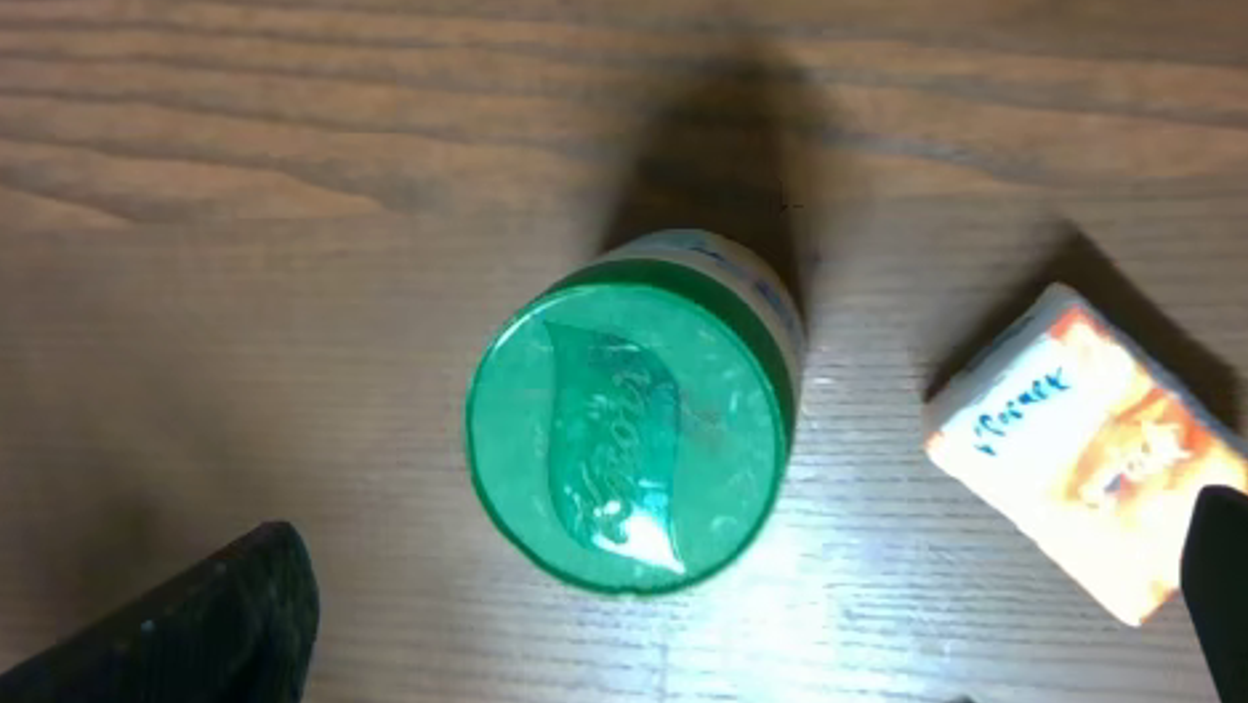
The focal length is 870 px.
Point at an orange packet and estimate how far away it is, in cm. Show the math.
Position in the image: (1071, 432)
Opposite edges: (1024, 532), (1175, 381)
Span in the image = √((1175 - 1024)² + (532 - 381)²) = 214 px
Real span ≈ 5.2 cm
Depth = focal length · real span / span in the image = 870 · 5.2 / 214 = 21.1 cm
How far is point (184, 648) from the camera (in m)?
0.074
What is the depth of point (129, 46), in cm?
25.8
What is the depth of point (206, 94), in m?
0.257
